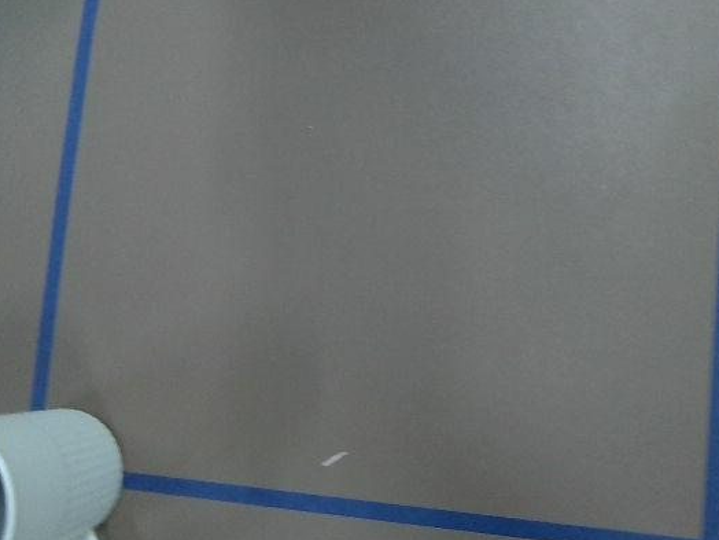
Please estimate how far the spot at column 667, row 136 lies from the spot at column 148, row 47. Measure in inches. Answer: 12.6 inches.
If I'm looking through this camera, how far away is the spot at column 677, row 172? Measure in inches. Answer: 13.5 inches.
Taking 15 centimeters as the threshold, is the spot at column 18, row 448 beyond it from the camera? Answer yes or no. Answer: Yes.
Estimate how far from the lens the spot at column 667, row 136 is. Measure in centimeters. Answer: 34.7 centimeters.
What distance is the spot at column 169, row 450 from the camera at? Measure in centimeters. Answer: 38.2 centimeters.
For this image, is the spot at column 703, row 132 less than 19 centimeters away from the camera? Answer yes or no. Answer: No.
